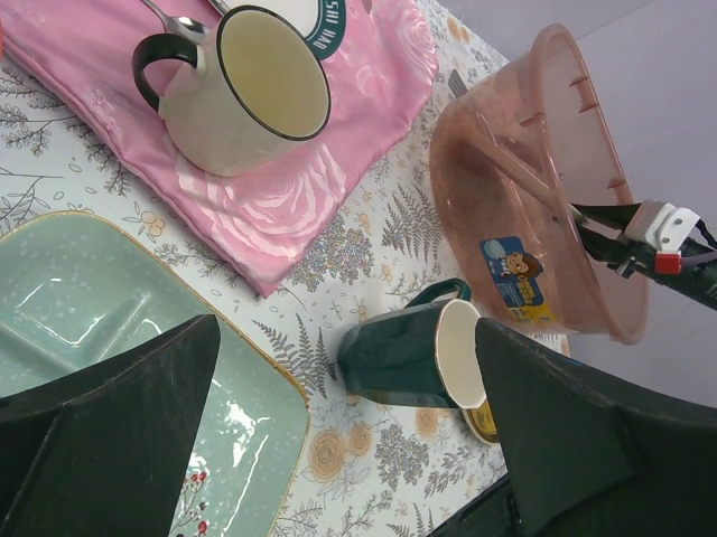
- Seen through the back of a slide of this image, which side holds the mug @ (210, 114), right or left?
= right
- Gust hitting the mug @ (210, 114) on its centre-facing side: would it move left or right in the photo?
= left
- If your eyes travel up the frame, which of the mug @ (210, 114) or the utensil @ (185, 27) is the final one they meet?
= the utensil
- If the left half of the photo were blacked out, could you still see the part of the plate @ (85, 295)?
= no
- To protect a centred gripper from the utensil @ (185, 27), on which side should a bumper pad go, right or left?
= left
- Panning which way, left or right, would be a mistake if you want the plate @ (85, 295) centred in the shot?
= right
